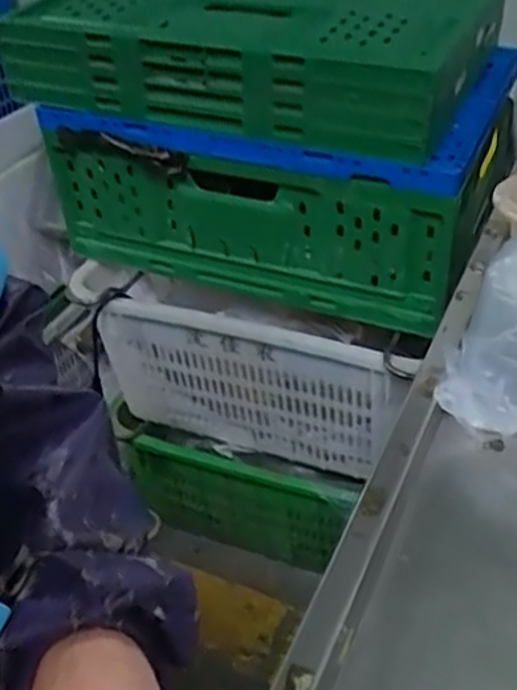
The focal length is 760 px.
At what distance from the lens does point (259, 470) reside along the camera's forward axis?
117.2 centimetres

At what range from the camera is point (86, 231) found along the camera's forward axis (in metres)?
1.089

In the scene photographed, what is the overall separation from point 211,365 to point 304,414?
149 millimetres

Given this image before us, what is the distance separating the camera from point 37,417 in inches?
12.11

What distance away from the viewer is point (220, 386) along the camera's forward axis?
43.38 inches

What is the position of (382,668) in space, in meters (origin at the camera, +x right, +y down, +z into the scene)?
(0.073, 0.190, 0.449)

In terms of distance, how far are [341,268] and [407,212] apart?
125 mm

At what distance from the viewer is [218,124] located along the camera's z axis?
87.5 centimetres

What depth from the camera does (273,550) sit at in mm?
1313

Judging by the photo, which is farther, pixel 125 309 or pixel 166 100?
pixel 125 309

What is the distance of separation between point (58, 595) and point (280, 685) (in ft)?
0.692

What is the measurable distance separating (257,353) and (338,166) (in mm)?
293

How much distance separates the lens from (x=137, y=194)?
3.309 ft

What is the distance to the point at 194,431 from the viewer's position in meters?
1.194

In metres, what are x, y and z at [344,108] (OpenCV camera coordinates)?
(0.091, -0.251, 0.790)

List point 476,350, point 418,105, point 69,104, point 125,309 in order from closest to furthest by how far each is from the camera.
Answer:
point 476,350, point 418,105, point 69,104, point 125,309

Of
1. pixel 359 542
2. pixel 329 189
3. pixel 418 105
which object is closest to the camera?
pixel 359 542

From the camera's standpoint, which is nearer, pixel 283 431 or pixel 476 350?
pixel 476 350

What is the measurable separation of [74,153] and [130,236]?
13.5cm

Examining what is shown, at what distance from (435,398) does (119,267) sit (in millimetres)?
711

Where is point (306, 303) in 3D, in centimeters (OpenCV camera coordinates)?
(6.4, -5.6, 100.0)

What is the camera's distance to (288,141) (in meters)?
0.845
